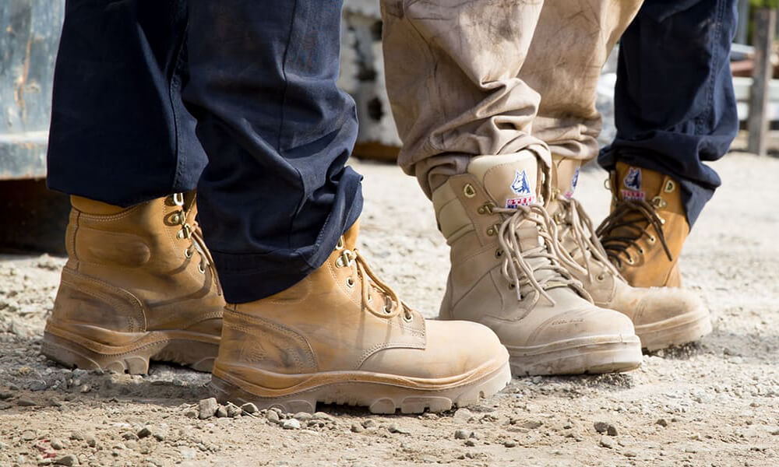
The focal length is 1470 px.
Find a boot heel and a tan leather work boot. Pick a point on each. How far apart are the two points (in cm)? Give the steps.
Boot heel: at (90, 357), depth ≈ 160.4 cm
Tan leather work boot: at (351, 346), depth ≈ 146.9 cm
Gap in the image plane ≈ 29.0 cm
Depth gap = 160.4 − 146.9 = 13.5 cm
Total distance = √(gap in the image plane² + depth gap²) = √(29.0² + 13.5²) = 32.0 cm
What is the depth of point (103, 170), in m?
1.558
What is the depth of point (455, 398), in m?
1.513
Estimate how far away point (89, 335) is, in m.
1.601
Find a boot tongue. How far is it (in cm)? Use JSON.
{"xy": [508, 177], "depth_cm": 166.2}
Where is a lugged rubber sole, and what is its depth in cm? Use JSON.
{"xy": [367, 391], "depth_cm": 147.7}
